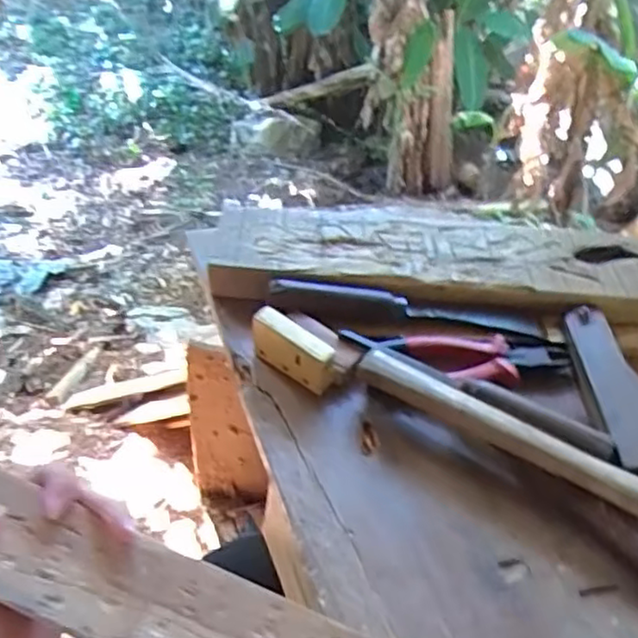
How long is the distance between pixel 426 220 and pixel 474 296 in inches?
4.66

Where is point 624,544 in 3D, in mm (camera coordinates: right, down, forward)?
(216, 160, 477)

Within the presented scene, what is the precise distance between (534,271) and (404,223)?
14.4 cm

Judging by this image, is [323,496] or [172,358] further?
[172,358]

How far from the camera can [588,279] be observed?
66.6cm

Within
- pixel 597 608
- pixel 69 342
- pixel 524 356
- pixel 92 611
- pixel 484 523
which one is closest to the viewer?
pixel 92 611

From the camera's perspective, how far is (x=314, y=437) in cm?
55.4

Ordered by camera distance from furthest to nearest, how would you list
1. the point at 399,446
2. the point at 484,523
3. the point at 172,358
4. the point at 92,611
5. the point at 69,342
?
the point at 69,342 > the point at 172,358 > the point at 399,446 > the point at 484,523 > the point at 92,611

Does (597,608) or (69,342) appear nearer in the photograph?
(597,608)

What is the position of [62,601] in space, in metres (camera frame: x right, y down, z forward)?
(-0.139, 0.153, 0.366)

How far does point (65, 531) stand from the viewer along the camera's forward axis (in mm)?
389

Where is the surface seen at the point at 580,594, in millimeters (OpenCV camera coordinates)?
(180, 189, 463)

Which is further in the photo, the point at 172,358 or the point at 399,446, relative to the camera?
the point at 172,358

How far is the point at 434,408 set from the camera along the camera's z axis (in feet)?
1.813

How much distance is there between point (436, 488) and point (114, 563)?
0.254 meters

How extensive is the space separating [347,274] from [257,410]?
0.167 m

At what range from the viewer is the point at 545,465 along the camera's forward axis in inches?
20.07

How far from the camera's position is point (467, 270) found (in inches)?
26.63

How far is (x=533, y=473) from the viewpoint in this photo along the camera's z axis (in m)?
0.537

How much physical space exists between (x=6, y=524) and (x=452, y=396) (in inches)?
13.04

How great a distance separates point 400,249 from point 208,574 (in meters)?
0.403

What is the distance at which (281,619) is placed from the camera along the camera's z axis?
376 mm

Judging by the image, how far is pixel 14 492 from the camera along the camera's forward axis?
39.8cm
